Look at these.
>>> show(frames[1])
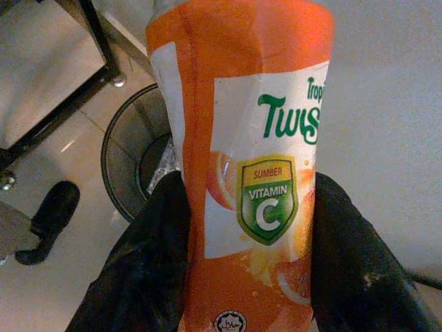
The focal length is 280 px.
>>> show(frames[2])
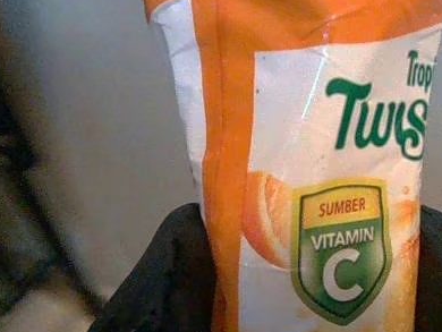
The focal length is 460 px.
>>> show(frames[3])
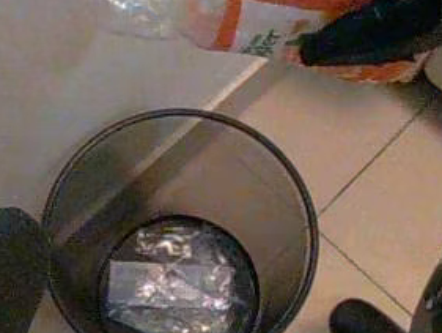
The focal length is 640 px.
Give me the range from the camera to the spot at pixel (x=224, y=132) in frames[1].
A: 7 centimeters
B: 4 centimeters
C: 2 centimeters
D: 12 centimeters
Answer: A
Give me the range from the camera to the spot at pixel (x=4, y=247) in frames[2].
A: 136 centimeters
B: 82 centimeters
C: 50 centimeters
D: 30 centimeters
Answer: B
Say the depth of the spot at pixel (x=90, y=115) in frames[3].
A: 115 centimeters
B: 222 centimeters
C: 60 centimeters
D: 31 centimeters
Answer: C
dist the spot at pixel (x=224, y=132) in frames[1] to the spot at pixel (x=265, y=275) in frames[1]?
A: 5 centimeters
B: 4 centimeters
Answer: B
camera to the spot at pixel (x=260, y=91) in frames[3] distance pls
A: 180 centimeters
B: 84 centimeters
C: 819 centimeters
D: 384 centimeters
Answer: B
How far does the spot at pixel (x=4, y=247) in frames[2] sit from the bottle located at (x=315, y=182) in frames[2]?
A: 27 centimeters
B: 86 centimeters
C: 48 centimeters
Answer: B
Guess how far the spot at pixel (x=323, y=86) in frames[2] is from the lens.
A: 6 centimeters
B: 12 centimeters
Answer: A
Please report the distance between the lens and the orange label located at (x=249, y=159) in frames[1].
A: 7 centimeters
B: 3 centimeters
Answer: A
